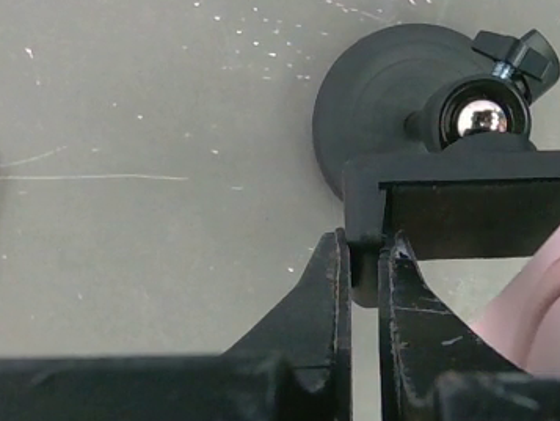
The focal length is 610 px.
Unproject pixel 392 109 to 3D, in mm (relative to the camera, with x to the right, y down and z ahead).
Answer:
(61, -54, 322)

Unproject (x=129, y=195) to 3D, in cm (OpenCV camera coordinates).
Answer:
(-8.3, -0.9, 35.8)

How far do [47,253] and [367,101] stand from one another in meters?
0.20

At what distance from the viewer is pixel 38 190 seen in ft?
1.20

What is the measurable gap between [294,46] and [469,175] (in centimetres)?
23.0

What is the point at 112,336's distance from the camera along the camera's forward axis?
0.35 metres

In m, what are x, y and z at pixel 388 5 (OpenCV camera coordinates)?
(0.062, -0.117, 0.340)

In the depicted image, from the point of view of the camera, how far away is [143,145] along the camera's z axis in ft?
1.17

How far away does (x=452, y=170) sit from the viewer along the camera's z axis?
13.7 centimetres

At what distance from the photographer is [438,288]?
32.8 centimetres

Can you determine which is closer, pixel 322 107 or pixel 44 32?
pixel 322 107

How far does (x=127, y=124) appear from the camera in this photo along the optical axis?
360mm

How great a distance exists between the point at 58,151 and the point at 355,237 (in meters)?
0.28

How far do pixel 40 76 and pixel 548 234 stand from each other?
1.022 ft

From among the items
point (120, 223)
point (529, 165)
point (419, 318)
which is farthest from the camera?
point (120, 223)

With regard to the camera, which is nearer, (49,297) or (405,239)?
(405,239)

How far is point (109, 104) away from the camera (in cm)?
36.2

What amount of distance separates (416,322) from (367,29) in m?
0.28

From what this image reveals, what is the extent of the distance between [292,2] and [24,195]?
187 mm

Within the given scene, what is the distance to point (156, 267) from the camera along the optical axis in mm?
353

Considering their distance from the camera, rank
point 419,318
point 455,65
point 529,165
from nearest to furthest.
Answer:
point 419,318, point 529,165, point 455,65

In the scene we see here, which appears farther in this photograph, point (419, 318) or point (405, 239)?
point (405, 239)

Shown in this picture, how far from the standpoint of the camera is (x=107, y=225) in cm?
35.9
